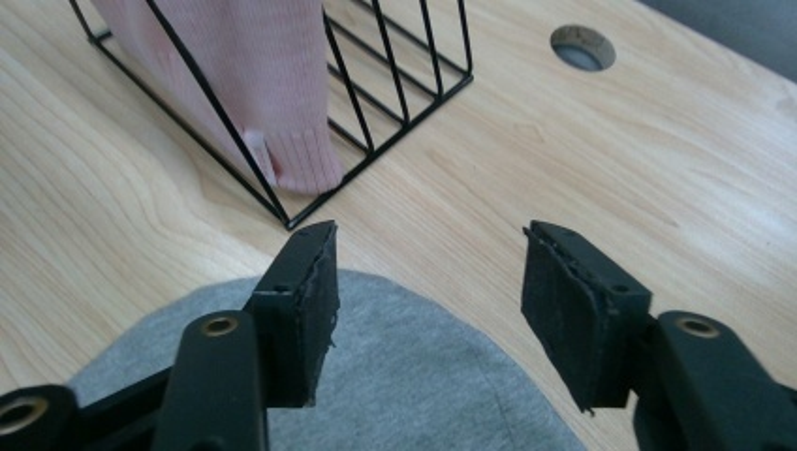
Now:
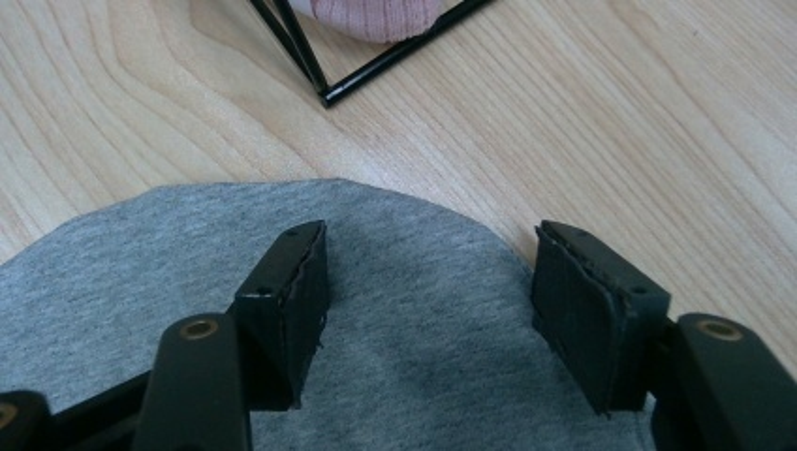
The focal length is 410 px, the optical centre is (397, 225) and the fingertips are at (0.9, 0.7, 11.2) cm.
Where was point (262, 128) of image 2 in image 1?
[253, 248]
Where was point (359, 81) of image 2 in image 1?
[306, 215]
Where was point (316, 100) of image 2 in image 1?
[283, 228]
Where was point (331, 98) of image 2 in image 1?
[292, 226]
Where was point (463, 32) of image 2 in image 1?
[358, 182]
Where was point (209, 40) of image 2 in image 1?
[215, 204]
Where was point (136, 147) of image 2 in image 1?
[177, 269]
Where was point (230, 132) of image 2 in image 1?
[235, 253]
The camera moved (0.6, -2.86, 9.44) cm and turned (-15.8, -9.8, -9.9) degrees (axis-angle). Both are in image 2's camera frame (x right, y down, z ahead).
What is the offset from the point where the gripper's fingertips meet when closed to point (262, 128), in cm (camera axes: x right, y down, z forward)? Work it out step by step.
Match in image 1: (253, 248)
Lens distortion: small
Without the rotation = (253, 248) rotated by (15.8, 9.8, 9.9) degrees = (333, 116)
Disparity in x = 333 - 262 = 71 px
Pixels from centre = 333 - 397 = -64 px
Depth = (focal length × move right - pixels from centre × move ahead) / disparity = (410 × 0.6 - (-64) × 9.44) / 71 = (246 - (-604.16)) / 71 = 850.16 / 71 = 12.0 cm
Right of the camera = (x - centre x) × depth / focal length = (262 - 397) × 12.0 / 410 = -4.0 cm
Down from the camera = (y - centre y) × depth / focal length = (128 - 225) × 12.0 / 410 = -2.8 cm
Offset = (right, down, depth) - fingertips = (-4.0, -2.8, 12.0) - (0.9, 0.7, 11.2) = (-4.9, -3.5, 0.8) cm
Is that point where the fingertips would close? no
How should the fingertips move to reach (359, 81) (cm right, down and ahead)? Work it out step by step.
Match in image 1: (306, 215)
Lens distortion: small
Without the rotation = (306, 215) rotated by (15.8, 9.8, 9.9) degrees = (388, 90)
Disparity in x = 388 - 359 = 29 px
Pixels from centre = 388 - 397 = -9 px
Depth = (focal length × move right - pixels from centre × move ahead) / disparity = (410 × 0.6 - (-9) × 9.44) / 29 = (246 - (-84.96)) / 29 = 330.96 / 29 = 11.4 cm
Right of the camera = (x - centre x) × depth / focal length = (359 - 397) × 11.4 / 410 = -1.1 cm
Down from the camera = (y - centre y) × depth / focal length = (81 - 225) × 11.4 / 410 = -4.0 cm
Offset = (right, down, depth) - fingertips = (-1.1, -4.0, 11.4) - (0.9, 0.7, 11.2) = (-2.0, -4.7, 0.2) cm
Is that point where the fingertips would close? no
